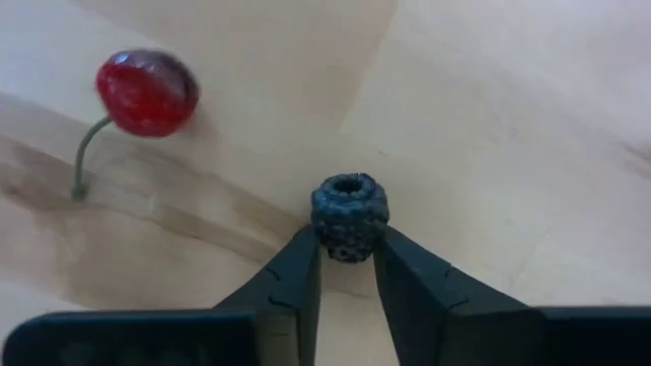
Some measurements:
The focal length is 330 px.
the spot at (71, 249) camera range (cm): 11
the spot at (237, 82) distance to camera (cm): 11
distance from camera to the spot at (324, 90) (cm): 11
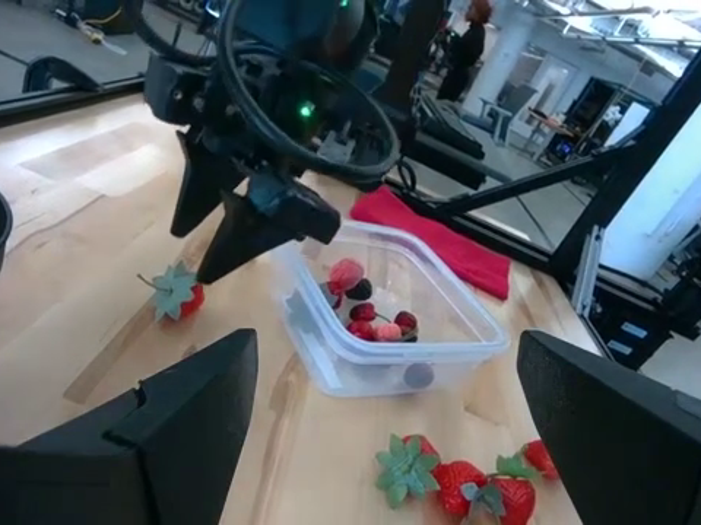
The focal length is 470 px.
the spot at (403, 166) camera range (cm): 81
the spot at (184, 145) distance to camera (cm): 33
distance from camera to the spot at (327, 274) (cm): 47
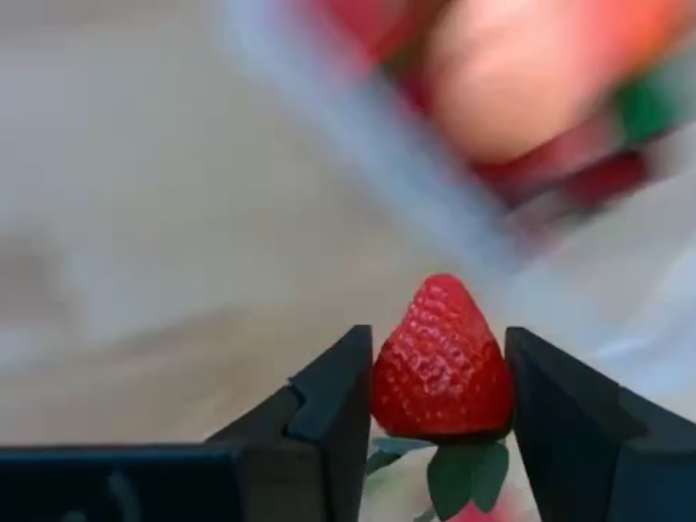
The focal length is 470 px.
the spot at (685, 161) camera range (cm): 20
the spot at (612, 84) distance to camera (cm): 17
distance from camera to the spot at (412, 181) (cm): 18
